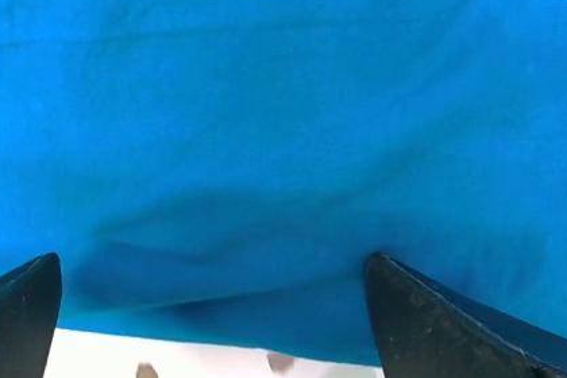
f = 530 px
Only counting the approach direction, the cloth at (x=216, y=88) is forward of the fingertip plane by 3 cm.
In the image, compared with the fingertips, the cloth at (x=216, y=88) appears higher.
